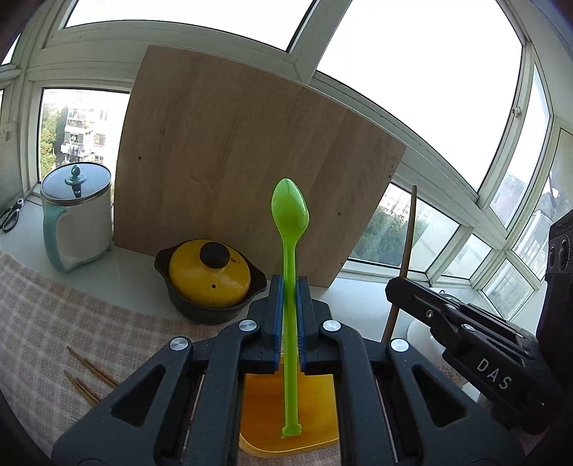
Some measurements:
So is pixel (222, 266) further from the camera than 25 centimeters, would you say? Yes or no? Yes
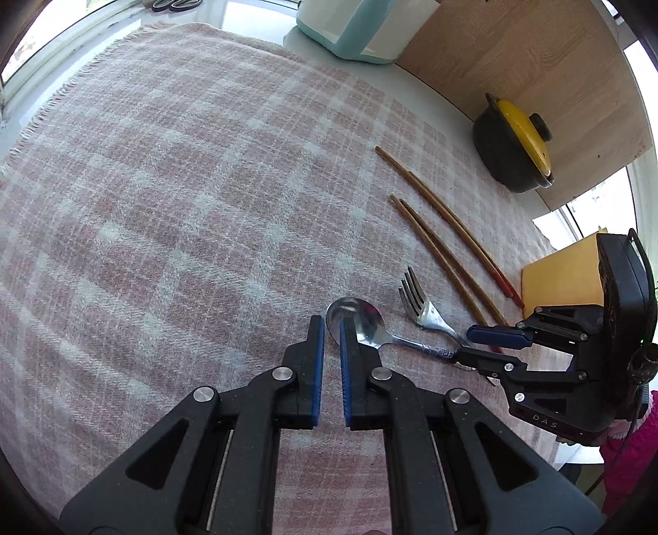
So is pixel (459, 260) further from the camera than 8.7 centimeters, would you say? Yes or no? Yes
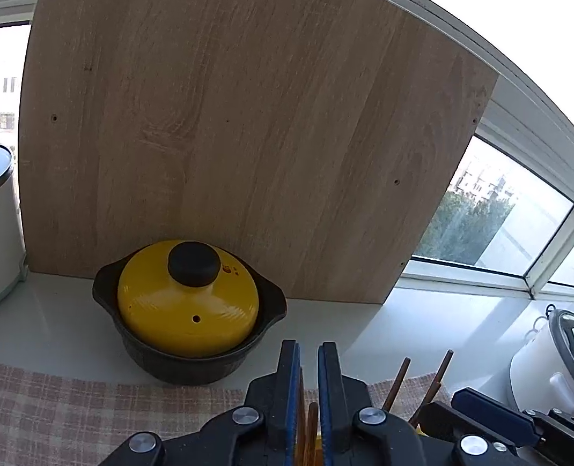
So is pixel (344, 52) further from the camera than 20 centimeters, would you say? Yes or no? Yes
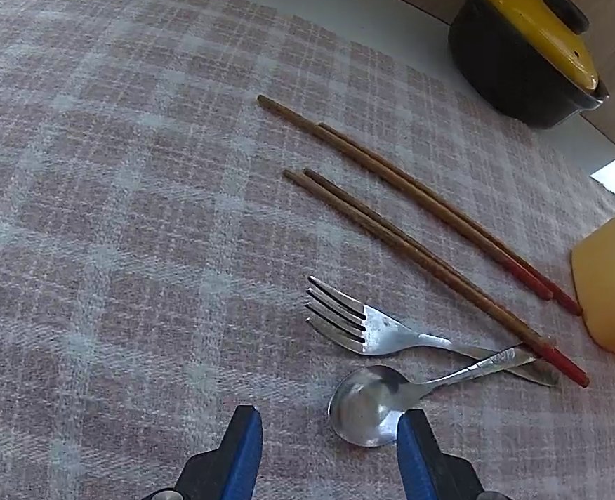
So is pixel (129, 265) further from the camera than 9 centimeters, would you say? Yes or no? Yes
